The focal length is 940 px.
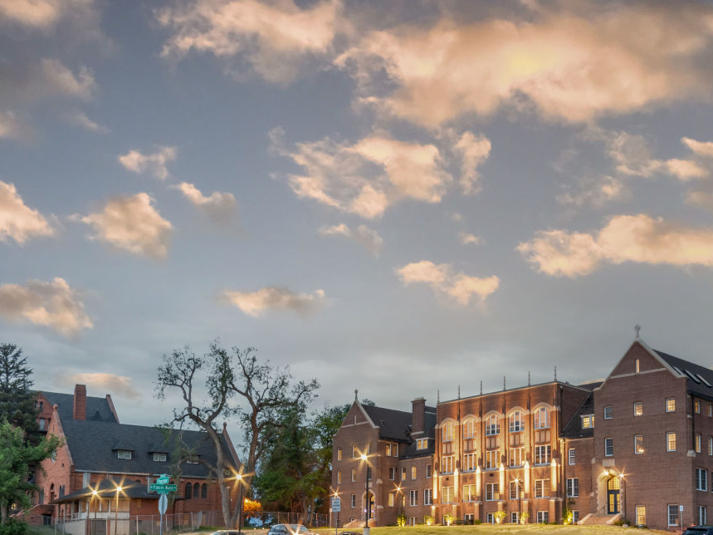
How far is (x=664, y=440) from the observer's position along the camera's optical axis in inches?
3076

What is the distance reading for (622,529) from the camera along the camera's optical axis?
71525mm

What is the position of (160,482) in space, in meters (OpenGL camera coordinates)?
(-7.45, -8.15, -36.16)

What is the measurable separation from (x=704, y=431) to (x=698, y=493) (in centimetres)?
545

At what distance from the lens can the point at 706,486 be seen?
7750 cm

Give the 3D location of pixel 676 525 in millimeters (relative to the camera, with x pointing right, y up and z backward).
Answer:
(25416, -20424, -75192)

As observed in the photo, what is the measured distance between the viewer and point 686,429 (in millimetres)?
76726

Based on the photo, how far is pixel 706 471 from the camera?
77909 mm

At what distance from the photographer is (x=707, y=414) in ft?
262

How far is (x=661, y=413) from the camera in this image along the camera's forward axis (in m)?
78.8

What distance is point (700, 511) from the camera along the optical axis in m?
76.0

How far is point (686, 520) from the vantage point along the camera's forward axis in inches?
2940

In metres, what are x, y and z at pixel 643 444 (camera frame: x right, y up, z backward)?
(24.19, -14.84, -79.71)
